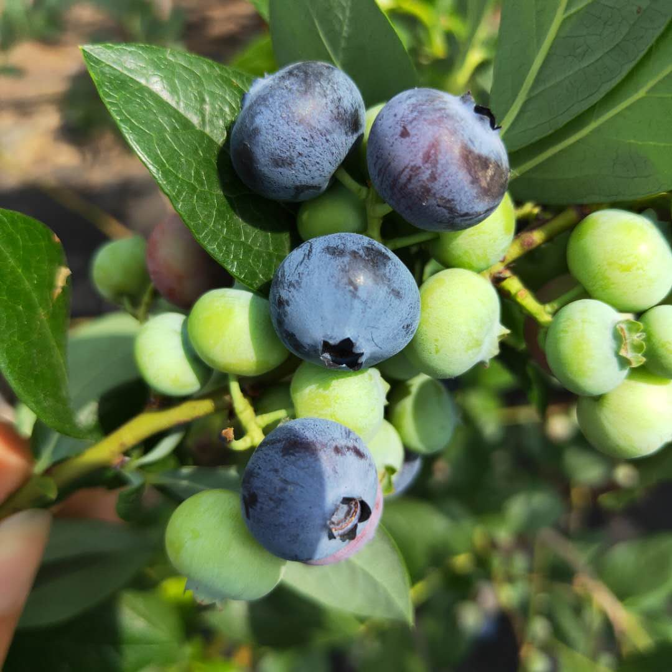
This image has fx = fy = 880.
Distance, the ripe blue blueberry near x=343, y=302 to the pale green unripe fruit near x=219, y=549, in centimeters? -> around 3.2 centimeters
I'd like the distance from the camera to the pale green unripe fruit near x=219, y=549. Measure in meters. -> around 0.098 meters
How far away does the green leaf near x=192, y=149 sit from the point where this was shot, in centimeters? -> around 9.6 centimeters
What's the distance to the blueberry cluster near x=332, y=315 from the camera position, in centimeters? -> around 8.9 centimeters
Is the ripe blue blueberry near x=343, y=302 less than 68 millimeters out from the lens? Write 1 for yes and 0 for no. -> 0
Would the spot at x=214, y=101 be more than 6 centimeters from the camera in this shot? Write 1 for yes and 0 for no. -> 1
